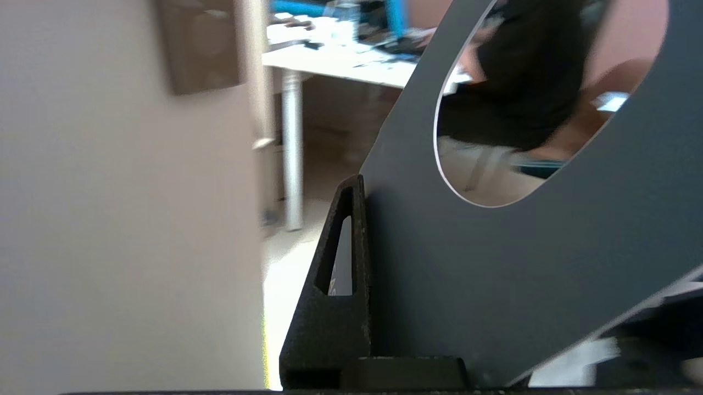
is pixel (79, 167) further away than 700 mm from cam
no
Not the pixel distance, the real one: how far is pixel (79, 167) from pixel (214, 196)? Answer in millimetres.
144 mm
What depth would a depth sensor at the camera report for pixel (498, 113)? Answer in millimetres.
1212 mm
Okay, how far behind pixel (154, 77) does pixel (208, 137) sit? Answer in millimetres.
71 mm
